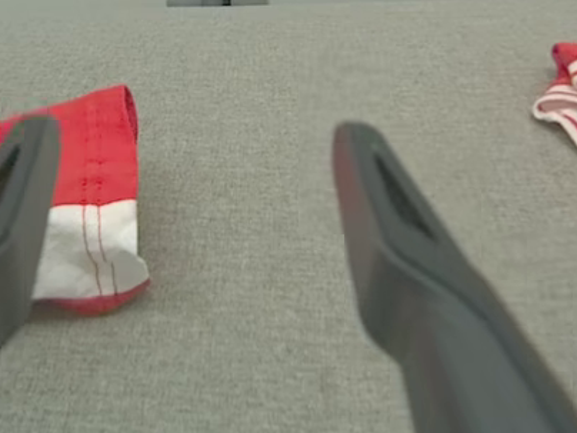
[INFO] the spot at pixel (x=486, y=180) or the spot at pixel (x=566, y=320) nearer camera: the spot at pixel (x=566, y=320)
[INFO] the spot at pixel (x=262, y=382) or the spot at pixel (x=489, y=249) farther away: the spot at pixel (x=489, y=249)
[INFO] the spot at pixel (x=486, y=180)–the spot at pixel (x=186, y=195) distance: 121 millimeters
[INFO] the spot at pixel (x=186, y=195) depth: 288 millimeters
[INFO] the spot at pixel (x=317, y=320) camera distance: 243 millimeters
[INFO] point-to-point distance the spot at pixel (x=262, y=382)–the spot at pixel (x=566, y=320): 101 millimeters
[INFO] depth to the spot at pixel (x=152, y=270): 258 millimeters
